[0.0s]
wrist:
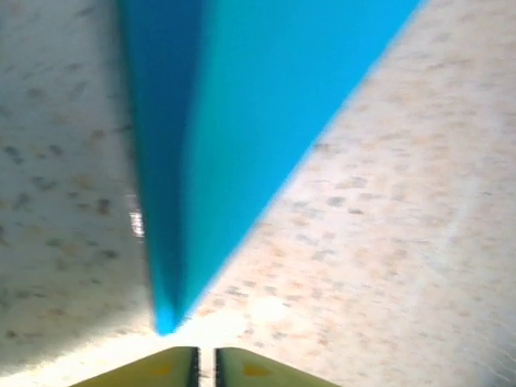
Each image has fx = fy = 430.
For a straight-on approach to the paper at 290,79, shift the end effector 1.8 cm right and 5.5 cm up.
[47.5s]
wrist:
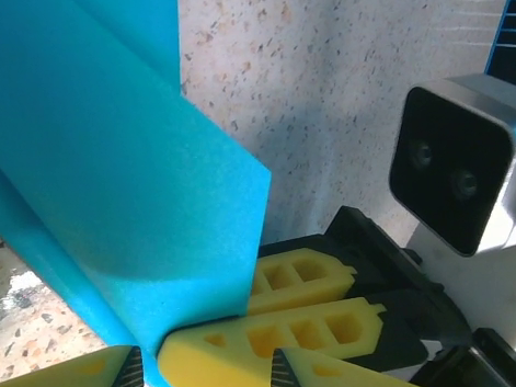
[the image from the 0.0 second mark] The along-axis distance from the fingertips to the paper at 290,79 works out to 3.3 cm.
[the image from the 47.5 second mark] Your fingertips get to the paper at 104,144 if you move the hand 2.1 cm left, 4.5 cm up and 1.6 cm forward.
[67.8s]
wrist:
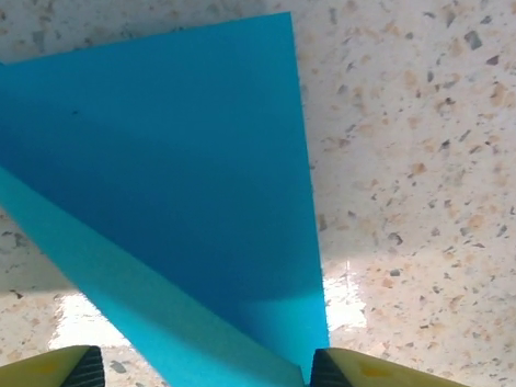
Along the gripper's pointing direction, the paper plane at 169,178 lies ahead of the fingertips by 2.4 cm.
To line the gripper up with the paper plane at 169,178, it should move 0.9 cm left and 3.4 cm up.
